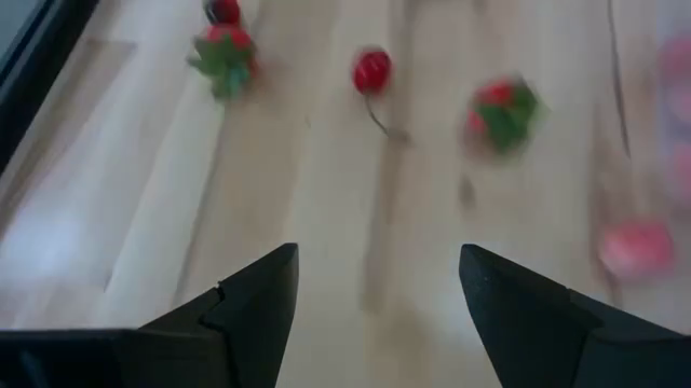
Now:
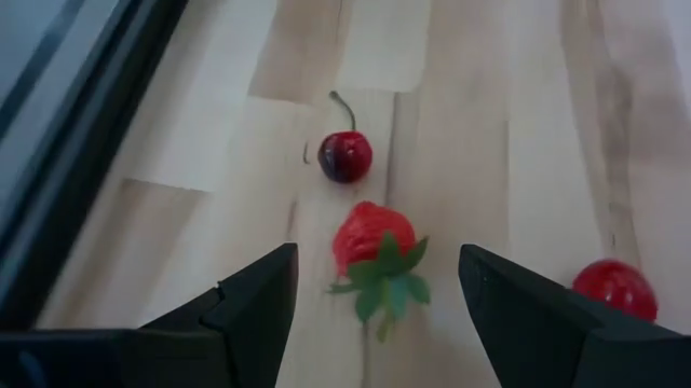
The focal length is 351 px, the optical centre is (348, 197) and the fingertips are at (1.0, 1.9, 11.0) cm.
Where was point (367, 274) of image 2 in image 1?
[213, 55]
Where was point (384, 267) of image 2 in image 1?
[226, 56]
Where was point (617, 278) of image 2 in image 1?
[370, 61]
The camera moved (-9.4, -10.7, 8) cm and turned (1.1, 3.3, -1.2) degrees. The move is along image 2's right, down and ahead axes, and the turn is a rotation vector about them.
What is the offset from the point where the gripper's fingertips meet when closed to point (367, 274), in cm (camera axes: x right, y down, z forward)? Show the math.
In image 1: (213, 55)
Lens distortion: small
Corrected for the turn = (213, 55) rotated by (-1.1, -3.3, 1.2) degrees = (193, 56)
Shift in y = 56 − 274 = -218 px
Pixels from centre = 56 − 197 = -141 px
Depth = (focal length × move down − pixels from centre × move ahead) ÷ shift = (351 × (-10.7) − (-141) × 8) ÷ (-218) = (-3755.7 − (-1128)) ÷ (-218) = -2627.7 ÷ (-218) = 12.1 cm
Right of the camera = (x − centre x) × depth ÷ focal length = (367 − 348) × 12.1 ÷ 351 = 0.7 cm
Down from the camera = (y − centre y) × depth ÷ focal length = (274 − 197) × 12.1 ÷ 351 = 2.7 cm
Offset = (right, down, depth) − fingertips = (0.7, 2.7, 12.1) − (1.0, 1.9, 11.0) = (-0.3, 0.8, 1.1) cm
Between the fingers? maybe
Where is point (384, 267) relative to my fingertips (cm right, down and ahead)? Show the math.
In image 1: (226, 56)
Lens distortion: small
Corrected for the turn = (226, 56) rotated by (-1.1, -3.3, 1.2) degrees = (207, 58)
Shift in y = 58 − 267 = -209 px
Pixels from centre = 58 − 197 = -139 px
Depth = (focal length × move down − pixels from centre × move ahead) ÷ shift = (351 × (-10.7) − (-139) × 8) ÷ (-209) = (-3755.7 − (-1112)) ÷ (-209) = -2643.7 ÷ (-209) = 12.6 cm
Right of the camera = (x − centre x) × depth ÷ focal length = (384 − 348) × 12.6 ÷ 351 = 1.3 cm
Down from the camera = (y − centre y) × depth ÷ focal length = (267 − 197) × 12.6 ÷ 351 = 2.5 cm
Offset = (right, down, depth) − fingertips = (1.3, 2.5, 12.6) − (1.0, 1.9, 11.0) = (0.3, 0.6, 1.6) cm
Between the fingers? maybe
